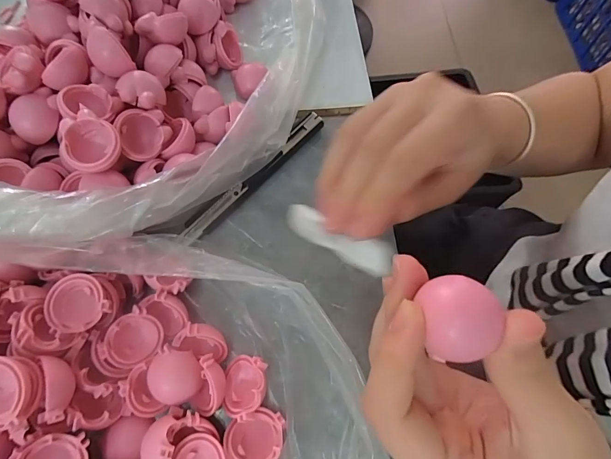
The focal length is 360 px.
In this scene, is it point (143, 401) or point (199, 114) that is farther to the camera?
point (199, 114)

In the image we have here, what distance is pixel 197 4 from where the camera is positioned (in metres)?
0.251

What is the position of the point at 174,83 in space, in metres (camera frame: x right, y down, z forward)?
(-0.088, -0.098, 0.230)

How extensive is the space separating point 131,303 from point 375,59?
6.616ft

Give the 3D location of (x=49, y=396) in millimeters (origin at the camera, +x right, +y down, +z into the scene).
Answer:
(-116, 76, 151)

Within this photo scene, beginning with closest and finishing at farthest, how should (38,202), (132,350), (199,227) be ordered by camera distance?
(38,202) → (132,350) → (199,227)

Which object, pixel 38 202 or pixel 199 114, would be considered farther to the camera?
pixel 199 114

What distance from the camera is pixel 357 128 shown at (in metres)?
0.191

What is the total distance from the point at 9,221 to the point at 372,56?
202.8 cm

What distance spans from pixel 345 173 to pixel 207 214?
97 millimetres

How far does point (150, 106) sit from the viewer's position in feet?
0.667

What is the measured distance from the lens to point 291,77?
0.272 metres

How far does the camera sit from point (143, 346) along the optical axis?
0.622 feet

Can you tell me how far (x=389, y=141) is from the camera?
178 millimetres

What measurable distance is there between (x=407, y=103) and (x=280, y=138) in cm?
9.3

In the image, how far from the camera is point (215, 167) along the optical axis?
0.705 feet

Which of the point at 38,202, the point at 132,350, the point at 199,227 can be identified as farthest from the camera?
the point at 199,227

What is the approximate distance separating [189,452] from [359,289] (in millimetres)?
127

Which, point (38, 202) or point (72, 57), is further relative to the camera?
point (72, 57)

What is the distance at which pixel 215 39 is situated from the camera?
0.850ft

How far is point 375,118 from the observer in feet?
0.627

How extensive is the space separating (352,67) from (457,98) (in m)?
0.137

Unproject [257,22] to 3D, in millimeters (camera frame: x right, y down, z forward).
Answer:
(-42, -180, 305)
